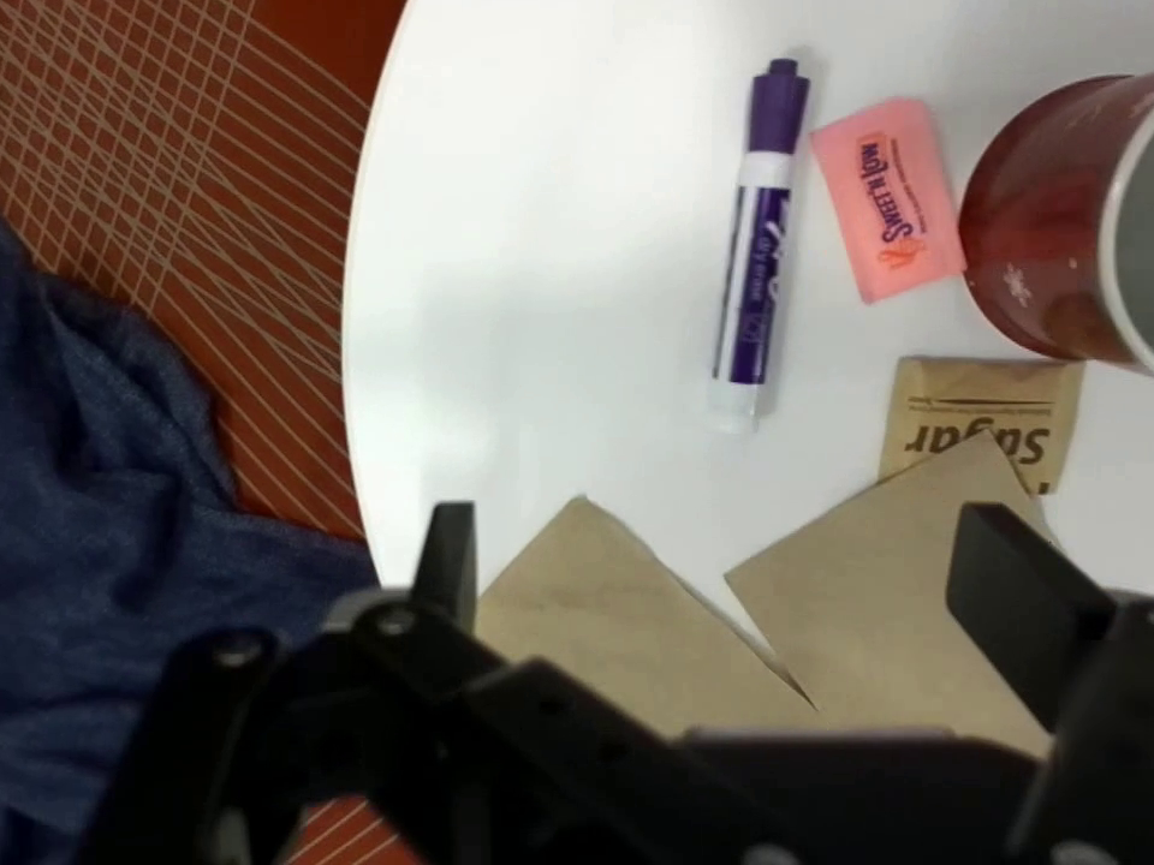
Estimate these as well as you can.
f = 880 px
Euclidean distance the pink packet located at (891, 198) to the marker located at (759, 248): 4.6cm.
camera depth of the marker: 30.1cm.
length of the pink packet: 6.2cm.
